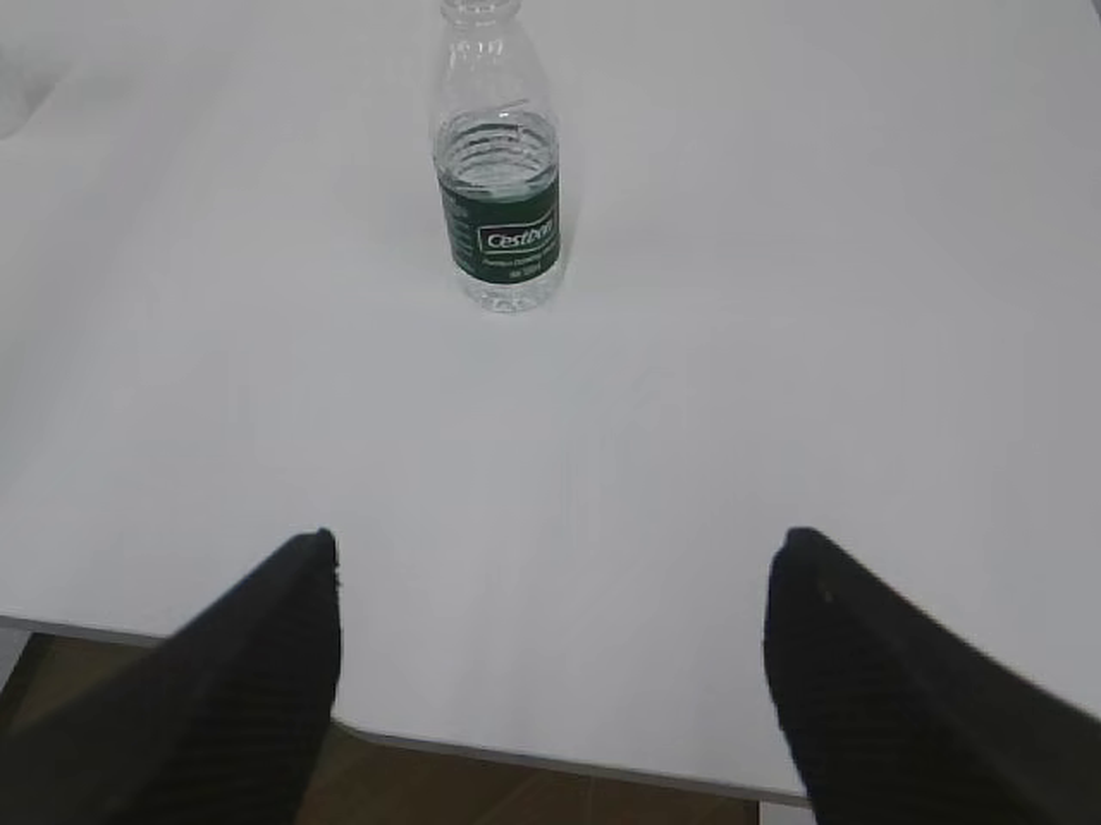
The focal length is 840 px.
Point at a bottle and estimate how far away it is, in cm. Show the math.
Location: (499, 181)
Edges: (432, 158), (559, 152)
Apparent span = sqrt((559 - 432)^2 + (158 - 152)^2) = 127 px
True span ≈ 5.9 cm
Distance from the camera = focal length * true span / apparent span = 840 * 5.9 / 127 = 39.0 cm
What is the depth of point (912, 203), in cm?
49.1
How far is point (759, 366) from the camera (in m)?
0.42
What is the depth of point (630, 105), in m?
0.56
